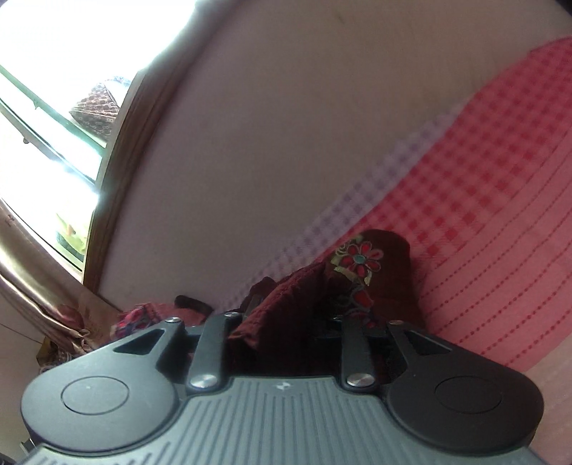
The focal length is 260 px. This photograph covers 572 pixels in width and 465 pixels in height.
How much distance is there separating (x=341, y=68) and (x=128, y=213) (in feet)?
1.59

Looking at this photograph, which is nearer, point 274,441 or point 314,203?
point 274,441

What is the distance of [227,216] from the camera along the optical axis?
488 millimetres

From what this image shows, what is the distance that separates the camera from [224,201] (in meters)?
0.47

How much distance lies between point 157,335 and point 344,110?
0.39 m

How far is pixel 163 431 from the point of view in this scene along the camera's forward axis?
0.126ft

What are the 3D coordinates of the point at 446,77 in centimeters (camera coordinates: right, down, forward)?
(24.9, -25.3, 30.0)

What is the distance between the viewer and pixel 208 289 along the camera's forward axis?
2.015ft

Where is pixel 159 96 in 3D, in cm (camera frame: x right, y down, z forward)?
(-20.5, -24.1, 36.3)

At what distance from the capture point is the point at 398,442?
1.45 inches

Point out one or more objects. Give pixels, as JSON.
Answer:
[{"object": "bed sheet", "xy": [483, 215]}]

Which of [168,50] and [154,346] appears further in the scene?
[168,50]

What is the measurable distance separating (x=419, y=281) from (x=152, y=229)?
0.50 m

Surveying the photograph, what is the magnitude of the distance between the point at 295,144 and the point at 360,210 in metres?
0.14

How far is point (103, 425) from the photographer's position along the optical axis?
0.115ft

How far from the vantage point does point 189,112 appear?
381 millimetres

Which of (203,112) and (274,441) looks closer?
(274,441)

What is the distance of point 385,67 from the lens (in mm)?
315
